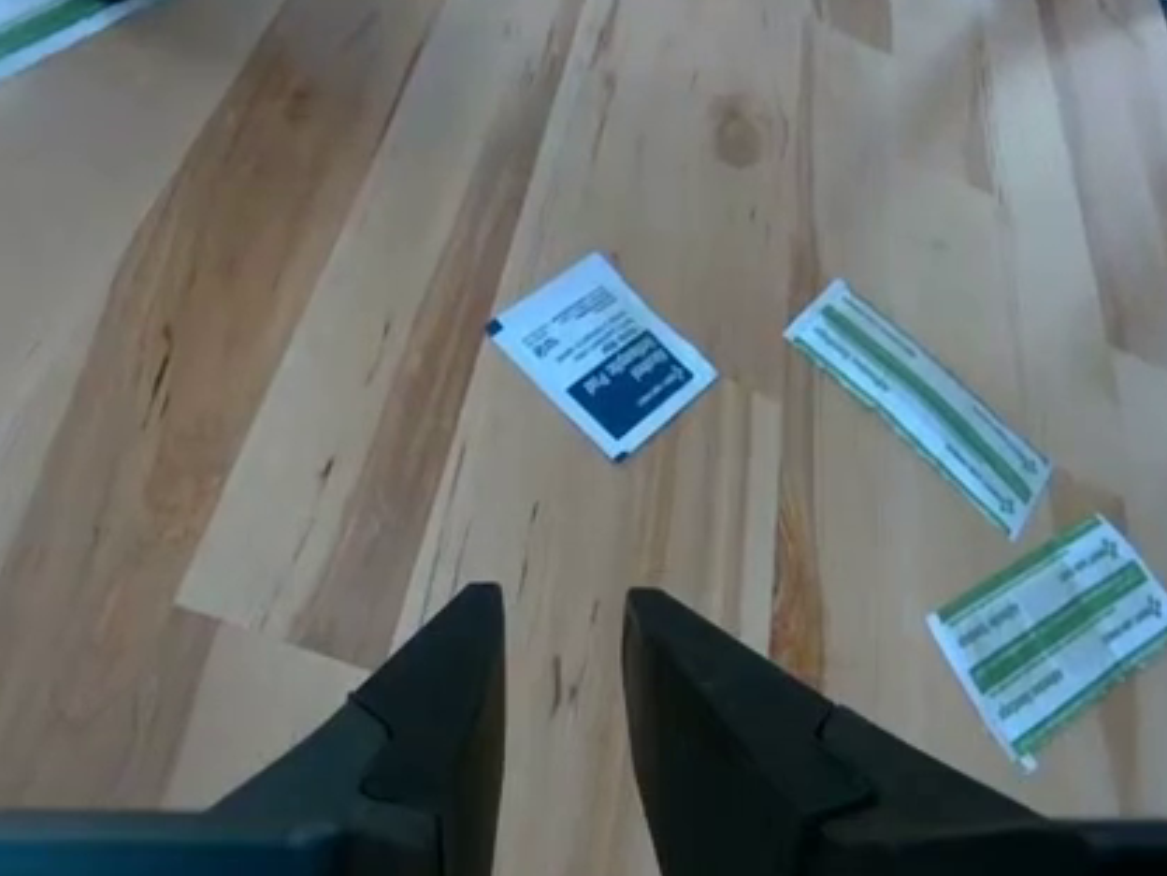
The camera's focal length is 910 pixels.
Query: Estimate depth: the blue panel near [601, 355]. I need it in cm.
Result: Approximately 24.7 centimetres.
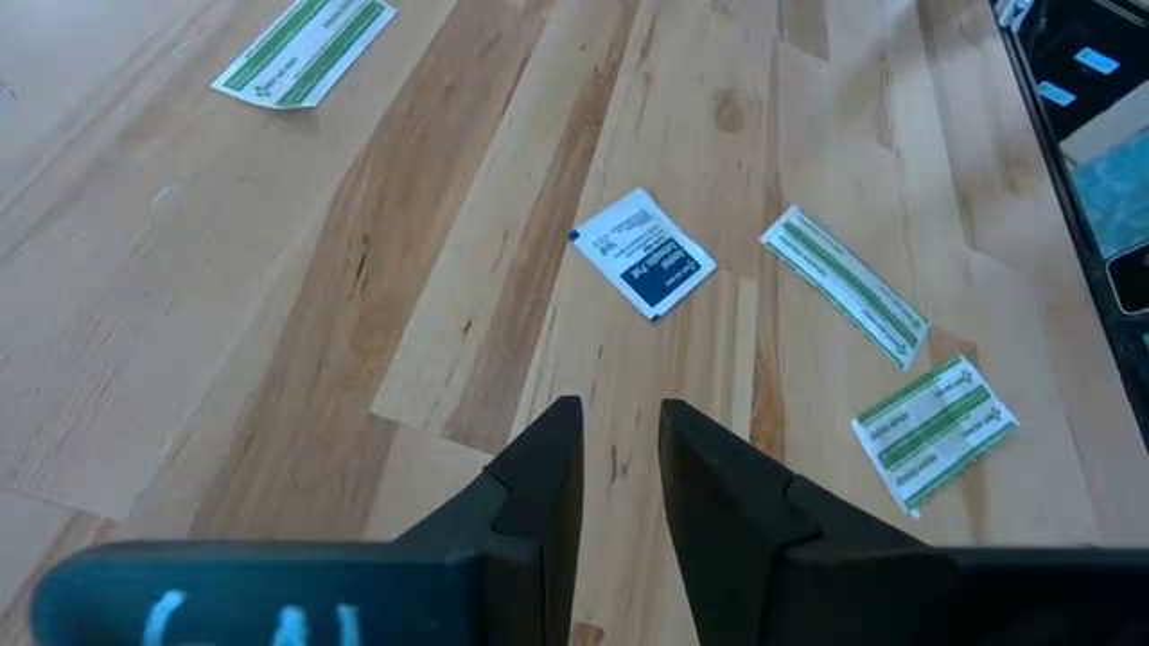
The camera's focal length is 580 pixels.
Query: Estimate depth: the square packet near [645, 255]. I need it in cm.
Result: Approximately 24.7 centimetres.
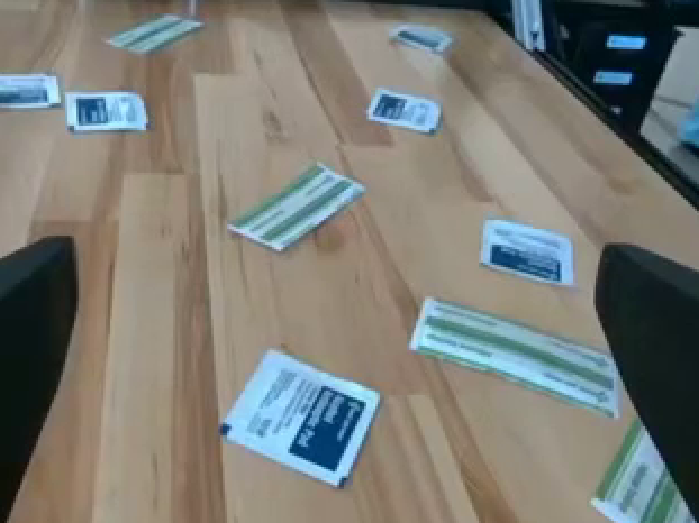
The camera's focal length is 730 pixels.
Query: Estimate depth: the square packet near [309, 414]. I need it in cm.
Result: Approximately 28.5 centimetres.
